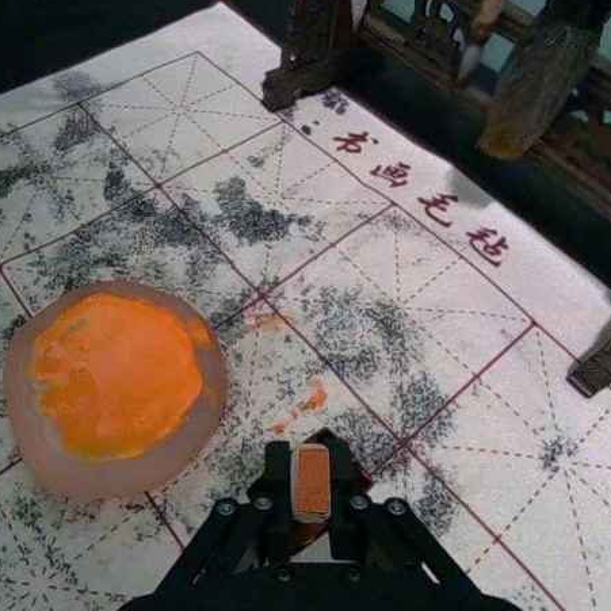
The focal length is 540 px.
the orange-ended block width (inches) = 0.4
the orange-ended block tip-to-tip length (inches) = 0.8
